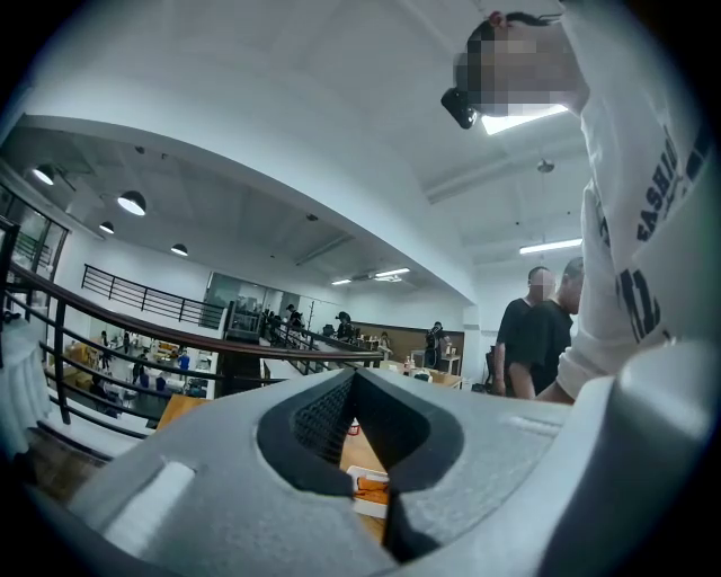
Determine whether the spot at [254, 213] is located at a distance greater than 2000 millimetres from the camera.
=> Yes
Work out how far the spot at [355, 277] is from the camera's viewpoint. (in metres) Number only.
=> 6.129
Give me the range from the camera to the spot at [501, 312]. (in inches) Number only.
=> 140.0
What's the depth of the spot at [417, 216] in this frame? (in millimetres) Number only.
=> 2338
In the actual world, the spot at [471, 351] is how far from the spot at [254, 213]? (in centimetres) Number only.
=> 678.5
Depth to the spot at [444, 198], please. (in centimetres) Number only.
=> 242.2
